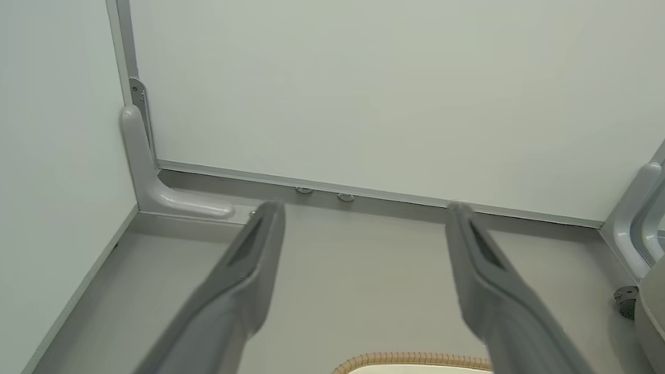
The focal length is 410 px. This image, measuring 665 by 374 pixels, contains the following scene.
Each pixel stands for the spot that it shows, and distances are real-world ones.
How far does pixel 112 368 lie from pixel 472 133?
2.218 ft

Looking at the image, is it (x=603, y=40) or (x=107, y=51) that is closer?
(x=107, y=51)

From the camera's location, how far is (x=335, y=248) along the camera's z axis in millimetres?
771

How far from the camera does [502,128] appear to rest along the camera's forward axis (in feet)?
2.348

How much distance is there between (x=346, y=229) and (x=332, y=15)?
15.88 inches

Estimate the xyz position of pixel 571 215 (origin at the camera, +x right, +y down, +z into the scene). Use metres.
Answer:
(0.512, 0.059, 0.825)

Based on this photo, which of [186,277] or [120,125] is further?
[186,277]

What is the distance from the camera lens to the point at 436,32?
0.624 m

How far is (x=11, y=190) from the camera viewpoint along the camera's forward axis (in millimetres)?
393

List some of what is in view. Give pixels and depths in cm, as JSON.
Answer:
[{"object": "basket", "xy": [403, 362], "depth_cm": 44.4}]

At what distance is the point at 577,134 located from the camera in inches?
28.15

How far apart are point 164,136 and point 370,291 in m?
0.468

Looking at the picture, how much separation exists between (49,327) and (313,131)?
1.572ft

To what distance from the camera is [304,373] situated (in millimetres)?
567

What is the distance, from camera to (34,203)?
42.9cm

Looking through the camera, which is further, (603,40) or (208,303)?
(603,40)

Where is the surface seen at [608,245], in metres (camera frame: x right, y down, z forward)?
(0.635, 0.134, 0.876)

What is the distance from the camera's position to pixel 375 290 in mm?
703
